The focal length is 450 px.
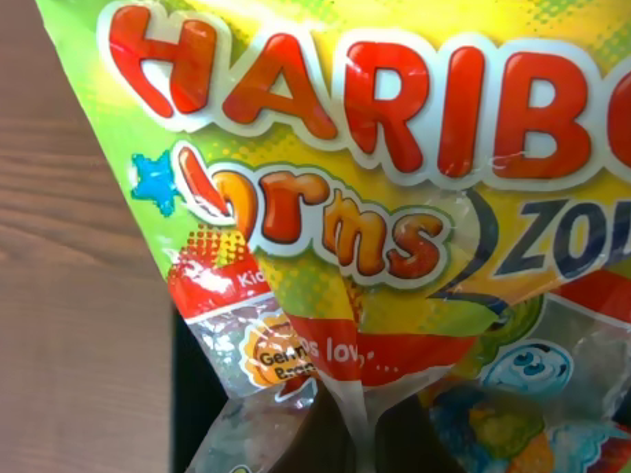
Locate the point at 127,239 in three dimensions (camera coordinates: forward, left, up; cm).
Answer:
(28.7, 11.5, -0.2)

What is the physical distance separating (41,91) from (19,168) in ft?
0.174

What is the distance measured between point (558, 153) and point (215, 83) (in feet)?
0.182

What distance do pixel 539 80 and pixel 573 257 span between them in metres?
0.030

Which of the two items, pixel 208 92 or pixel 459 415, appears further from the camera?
pixel 459 415

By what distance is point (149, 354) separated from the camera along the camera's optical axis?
0.941 feet

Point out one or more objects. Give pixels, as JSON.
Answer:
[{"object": "dark box beneath", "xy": [195, 398]}]

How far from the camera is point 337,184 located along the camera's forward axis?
73 millimetres

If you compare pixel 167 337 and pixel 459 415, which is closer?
pixel 459 415

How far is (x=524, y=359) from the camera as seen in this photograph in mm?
90

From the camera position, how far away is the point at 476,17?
0.220ft

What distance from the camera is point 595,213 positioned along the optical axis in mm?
69

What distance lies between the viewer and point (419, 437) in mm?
64

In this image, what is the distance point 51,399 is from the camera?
31.4 cm

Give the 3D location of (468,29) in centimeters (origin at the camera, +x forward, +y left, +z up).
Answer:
(6.7, -2.4, 3.2)

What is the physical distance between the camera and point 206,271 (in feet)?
0.283

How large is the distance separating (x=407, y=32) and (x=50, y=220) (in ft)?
0.994

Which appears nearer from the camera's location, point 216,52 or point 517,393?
point 216,52
